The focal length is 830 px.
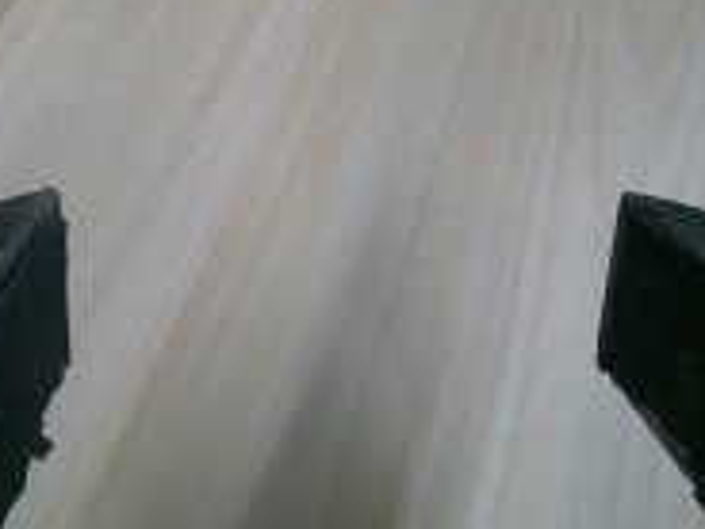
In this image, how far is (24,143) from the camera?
144 millimetres

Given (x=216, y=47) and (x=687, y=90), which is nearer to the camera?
(x=216, y=47)

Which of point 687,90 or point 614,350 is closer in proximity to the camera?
point 614,350

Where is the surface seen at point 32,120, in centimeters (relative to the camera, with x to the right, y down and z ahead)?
(-5.8, -2.6, 14.5)

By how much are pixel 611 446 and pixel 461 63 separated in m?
0.08

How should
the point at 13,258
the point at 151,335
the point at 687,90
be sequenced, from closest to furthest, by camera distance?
the point at 13,258 → the point at 151,335 → the point at 687,90

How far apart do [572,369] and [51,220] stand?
0.331 feet

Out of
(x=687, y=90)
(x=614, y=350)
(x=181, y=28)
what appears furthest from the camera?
(x=687, y=90)

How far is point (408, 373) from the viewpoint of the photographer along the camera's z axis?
14.6 centimetres

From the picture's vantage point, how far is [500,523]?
0.461 feet

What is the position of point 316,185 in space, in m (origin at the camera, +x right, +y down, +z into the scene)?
(-0.007, -0.015, 0.154)

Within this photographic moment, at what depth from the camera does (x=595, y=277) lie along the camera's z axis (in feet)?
0.53

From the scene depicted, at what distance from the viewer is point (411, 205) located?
15.7 cm

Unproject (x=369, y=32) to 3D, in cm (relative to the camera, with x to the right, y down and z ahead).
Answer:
(0.3, -4.8, 16.9)

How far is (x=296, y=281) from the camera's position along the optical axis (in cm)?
14.7

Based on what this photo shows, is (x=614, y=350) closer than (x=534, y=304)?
Yes

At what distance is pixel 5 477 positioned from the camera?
0.245 feet

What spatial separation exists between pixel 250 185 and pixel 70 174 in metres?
0.03

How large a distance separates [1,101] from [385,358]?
0.273 ft

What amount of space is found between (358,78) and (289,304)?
0.05m

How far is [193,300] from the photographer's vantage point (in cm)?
14.1

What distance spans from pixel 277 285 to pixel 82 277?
34mm

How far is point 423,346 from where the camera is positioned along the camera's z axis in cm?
14.8
